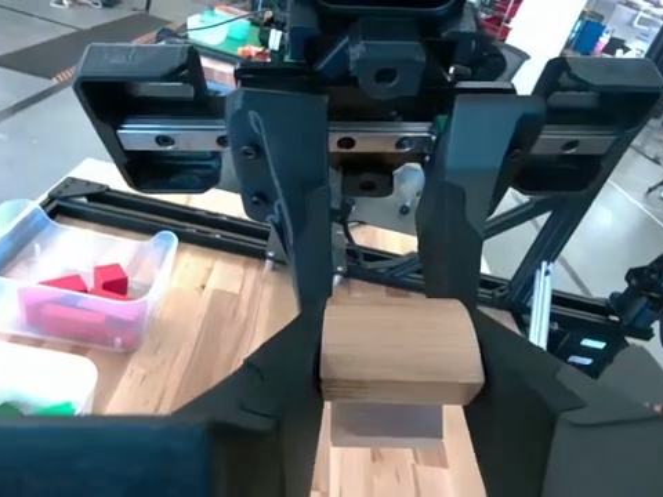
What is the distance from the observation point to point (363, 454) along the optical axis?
0.458 meters

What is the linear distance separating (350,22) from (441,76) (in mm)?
35

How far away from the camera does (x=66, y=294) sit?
17.29 inches

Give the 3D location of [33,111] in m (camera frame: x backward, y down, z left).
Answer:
(-2.897, -0.870, 1.880)

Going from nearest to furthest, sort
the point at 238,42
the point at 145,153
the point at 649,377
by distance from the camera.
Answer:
the point at 145,153 → the point at 238,42 → the point at 649,377

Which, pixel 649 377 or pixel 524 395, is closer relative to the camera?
pixel 524 395

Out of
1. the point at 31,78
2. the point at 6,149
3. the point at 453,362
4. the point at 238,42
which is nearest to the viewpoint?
the point at 453,362

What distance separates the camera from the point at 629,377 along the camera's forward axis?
211.5 cm

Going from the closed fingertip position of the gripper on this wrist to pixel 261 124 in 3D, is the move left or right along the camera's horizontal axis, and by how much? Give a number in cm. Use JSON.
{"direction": "left", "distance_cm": 3.5}

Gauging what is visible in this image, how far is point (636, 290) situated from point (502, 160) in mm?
797

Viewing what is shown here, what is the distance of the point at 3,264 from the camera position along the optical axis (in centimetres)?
52.6

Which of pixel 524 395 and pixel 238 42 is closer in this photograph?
pixel 524 395

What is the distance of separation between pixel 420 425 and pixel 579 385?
4.2 centimetres

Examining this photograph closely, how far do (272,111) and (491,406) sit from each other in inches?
3.89

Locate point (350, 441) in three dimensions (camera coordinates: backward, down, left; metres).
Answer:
(-0.103, 0.045, -0.004)

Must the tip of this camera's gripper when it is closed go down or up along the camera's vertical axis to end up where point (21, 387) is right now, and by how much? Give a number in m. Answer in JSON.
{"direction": "down", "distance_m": 0.100}

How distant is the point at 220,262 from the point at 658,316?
29.56 inches

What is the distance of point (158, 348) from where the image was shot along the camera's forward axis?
508 millimetres

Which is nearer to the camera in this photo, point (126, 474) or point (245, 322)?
point (126, 474)

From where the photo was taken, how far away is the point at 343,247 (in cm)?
72.4

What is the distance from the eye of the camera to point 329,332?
9.0 centimetres

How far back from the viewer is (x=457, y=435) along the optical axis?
0.507 metres

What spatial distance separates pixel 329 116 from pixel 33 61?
168.79 inches

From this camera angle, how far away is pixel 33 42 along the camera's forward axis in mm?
3872

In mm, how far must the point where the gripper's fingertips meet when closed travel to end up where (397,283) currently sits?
615

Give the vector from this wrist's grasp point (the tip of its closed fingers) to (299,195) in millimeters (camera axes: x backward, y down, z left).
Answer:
(-22, -36, 24)

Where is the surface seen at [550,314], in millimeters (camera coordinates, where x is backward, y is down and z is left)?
(-746, 112, -375)
